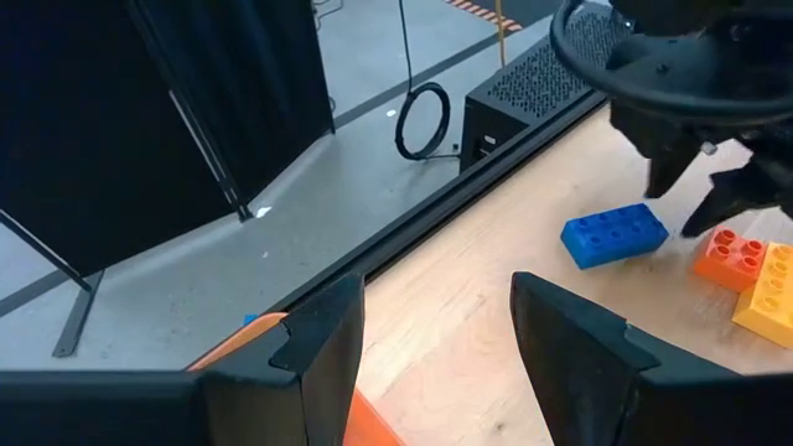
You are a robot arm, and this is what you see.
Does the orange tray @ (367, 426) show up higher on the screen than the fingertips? No.
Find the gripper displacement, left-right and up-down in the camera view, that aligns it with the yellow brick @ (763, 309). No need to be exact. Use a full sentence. Aligning the claw with the yellow brick @ (763, 309) in the gripper's own frame takes 0.21 m to the right and 0.07 m down.
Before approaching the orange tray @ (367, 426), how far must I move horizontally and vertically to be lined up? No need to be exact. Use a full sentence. Before approaching the orange tray @ (367, 426), the arm must first move 0.03 m to the left and 0.10 m down.
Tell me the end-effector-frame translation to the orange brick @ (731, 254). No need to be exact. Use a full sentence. In the tool frame, the offset from the fingertips to the orange brick @ (731, 254) is 0.21 m to the right, 0.05 m down and 0.15 m forward.
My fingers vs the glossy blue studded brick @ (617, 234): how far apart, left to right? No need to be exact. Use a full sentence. The lateral offset of the glossy blue studded brick @ (617, 234) from the gripper fingertips is 0.14 m to the right.
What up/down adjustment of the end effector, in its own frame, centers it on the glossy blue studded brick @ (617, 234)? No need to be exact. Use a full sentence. The gripper's vertical error to the glossy blue studded brick @ (617, 234), expressed in its own frame, is 0.05 m down.
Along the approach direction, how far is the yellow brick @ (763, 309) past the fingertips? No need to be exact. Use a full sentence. Projected onto the approach axis, the distance from the fingertips to the yellow brick @ (763, 309) comes to 0.12 m.
